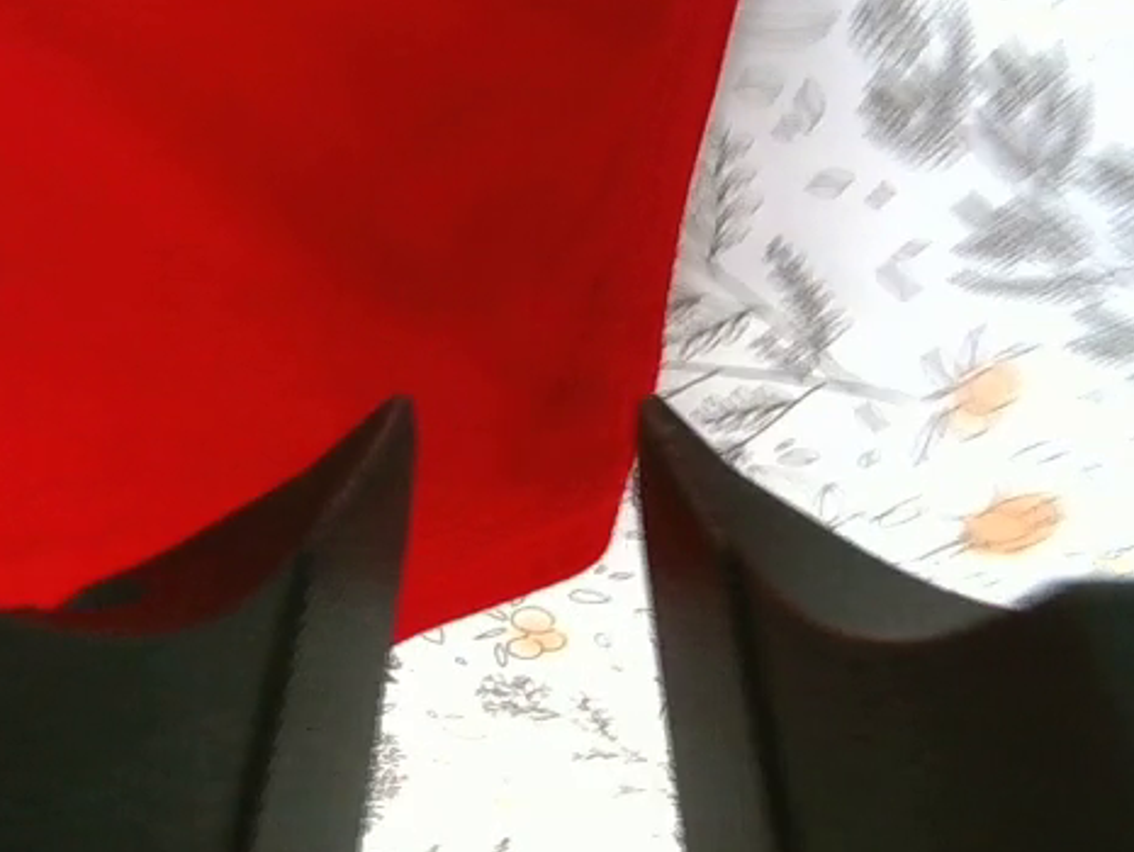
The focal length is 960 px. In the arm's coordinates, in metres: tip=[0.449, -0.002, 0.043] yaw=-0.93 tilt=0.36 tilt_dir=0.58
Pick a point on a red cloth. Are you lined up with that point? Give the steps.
Red cloth: pixel (234, 62)
Spot straight below the gripper: (521, 340)
Gap right in the picture ≈ -0.041 m
Gap up in the picture ≈ 0.050 m
Picture right, in the arm's axes = (cos(yaw), sin(yaw)) = (cos(-0.93), sin(-0.93)) = (0.598, -0.802)
Picture up, in the arm's axes = (-sin(yaw), cos(yaw)) = (0.802, 0.598)
Move = gap right × picture right + gap up × picture up = -0.041 × (0.598, -0.802) + 0.050 × (0.802, 0.598) = (0.016, 0.063) m
New position = tip + move = (0.449, -0.002) + (0.016, 0.063) = (0.465, 0.061) m
Distance to move = √(0.016² + 0.063²) = 0.065 m
Lined up (within 0.02 m)? 0.065 ≥ 0.02, so no
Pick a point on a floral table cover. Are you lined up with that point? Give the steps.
Floral table cover: pixel (994, 268)
Spot straight below the gripper: (521, 340)
Gap right in the picture ≈ 0.083 m
Gap up in the picture ≈ 0.011 m
Picture right, in the arm's axes = (cos(yaw), sin(yaw)) = (cos(-0.93), sin(-0.93)) = (0.598, -0.802)
Picture up, in the arm's axes = (-sin(yaw), cos(yaw)) = (0.802, 0.598)
Move = gap right × picture right + gap up × picture up = 0.083 × (0.598, -0.802) + 0.011 × (0.802, 0.598) = (0.058, -0.060) m
New position = tip + move = (0.449, -0.002) + (0.058, -0.060) = (0.507, -0.062) m
Distance to move = √(0.058² + (-0.060)²) = 0.083 m
Lined up (within 0.02 m)? 0.083 ≥ 0.02, so no
